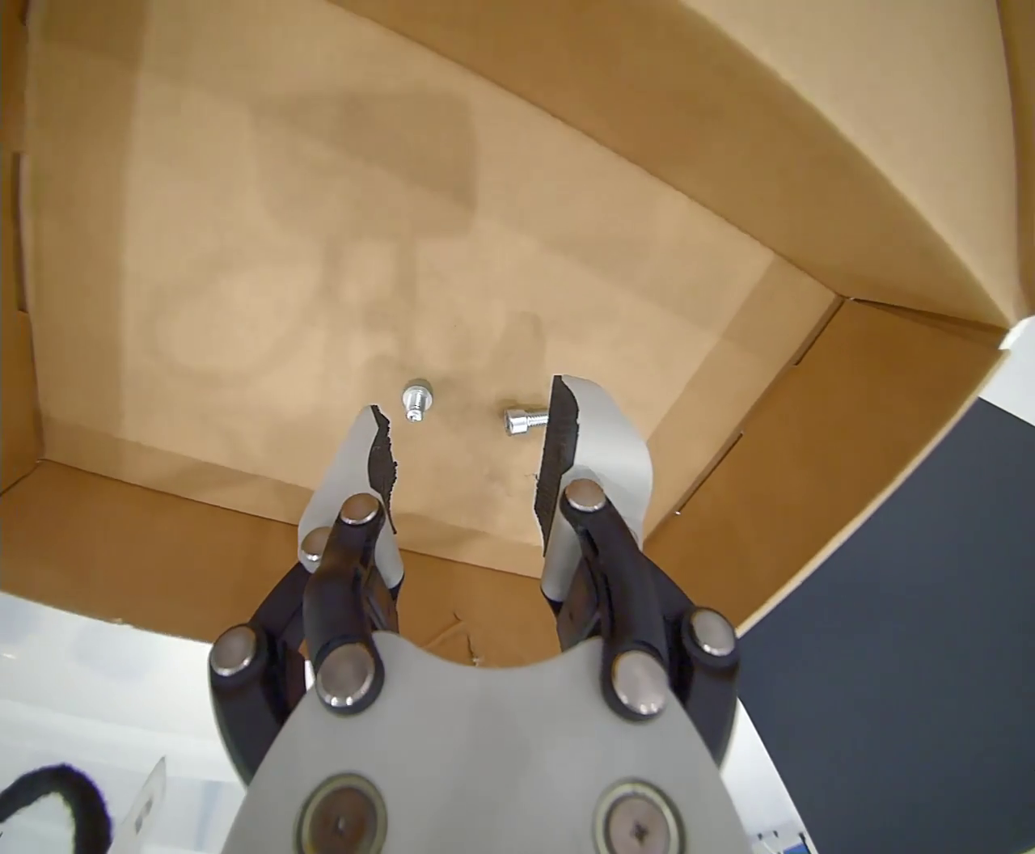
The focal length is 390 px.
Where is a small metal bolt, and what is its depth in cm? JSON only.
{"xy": [418, 399], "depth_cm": 15.8}
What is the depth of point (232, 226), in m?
0.132
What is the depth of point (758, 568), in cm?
15.7
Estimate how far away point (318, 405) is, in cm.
16.7
